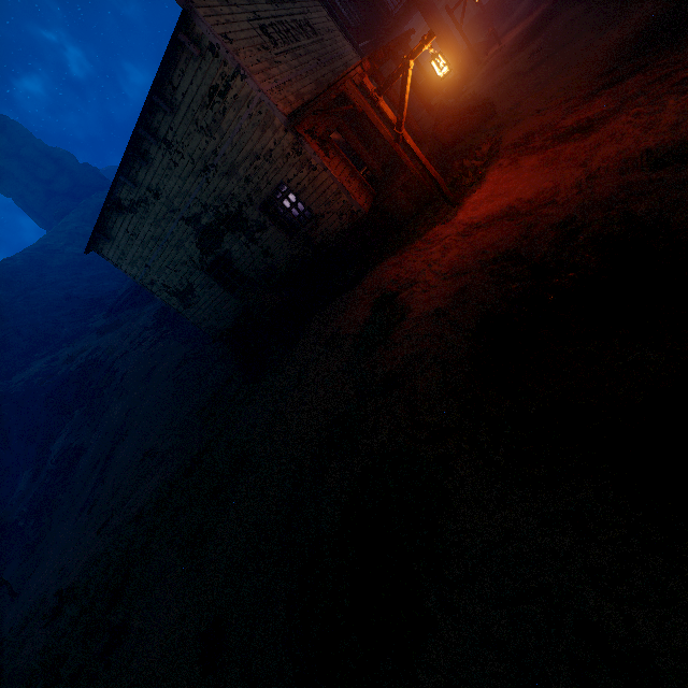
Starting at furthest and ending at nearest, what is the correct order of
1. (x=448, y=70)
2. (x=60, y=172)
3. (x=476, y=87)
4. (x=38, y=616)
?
(x=60, y=172) > (x=476, y=87) > (x=38, y=616) > (x=448, y=70)

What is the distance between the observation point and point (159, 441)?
15.1m

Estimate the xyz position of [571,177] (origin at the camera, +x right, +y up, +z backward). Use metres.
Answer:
(3.72, 2.72, -5.63)

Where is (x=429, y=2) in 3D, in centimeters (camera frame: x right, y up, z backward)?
(528, 2107, -2123)

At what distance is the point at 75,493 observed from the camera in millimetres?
20359

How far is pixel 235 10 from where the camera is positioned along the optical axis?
9305 mm

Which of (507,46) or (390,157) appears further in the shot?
(507,46)

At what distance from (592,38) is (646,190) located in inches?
331

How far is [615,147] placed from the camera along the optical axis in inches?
209

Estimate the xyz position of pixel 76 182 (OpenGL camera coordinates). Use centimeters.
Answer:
(-6164, 3733, -7938)

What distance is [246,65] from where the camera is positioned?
8633 mm

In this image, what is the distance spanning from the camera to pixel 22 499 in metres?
25.2

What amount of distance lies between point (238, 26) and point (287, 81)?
1.65 meters

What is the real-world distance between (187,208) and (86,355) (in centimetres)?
2580

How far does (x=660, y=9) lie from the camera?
290 inches

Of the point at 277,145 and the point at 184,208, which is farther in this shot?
the point at 184,208

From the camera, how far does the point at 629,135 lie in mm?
5230

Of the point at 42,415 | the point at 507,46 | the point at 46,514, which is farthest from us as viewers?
the point at 42,415

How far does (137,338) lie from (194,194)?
2052cm

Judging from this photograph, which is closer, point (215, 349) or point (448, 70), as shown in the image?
point (448, 70)

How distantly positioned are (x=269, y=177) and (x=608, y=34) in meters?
9.35

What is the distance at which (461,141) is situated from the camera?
452 inches

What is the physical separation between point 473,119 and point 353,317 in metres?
8.24
